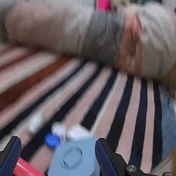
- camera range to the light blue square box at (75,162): 19.3 cm
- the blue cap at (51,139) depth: 25.1 cm
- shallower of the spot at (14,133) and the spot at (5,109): The spot at (14,133)
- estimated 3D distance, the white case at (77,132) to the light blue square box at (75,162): 9.3 cm
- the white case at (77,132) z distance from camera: 28.3 cm
